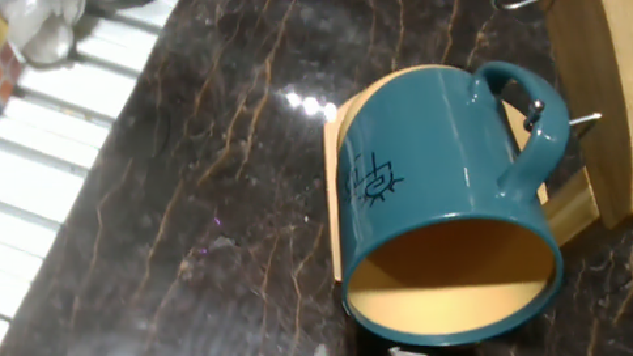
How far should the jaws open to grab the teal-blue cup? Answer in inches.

3.1 inches

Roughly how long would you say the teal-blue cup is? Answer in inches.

4.7 inches

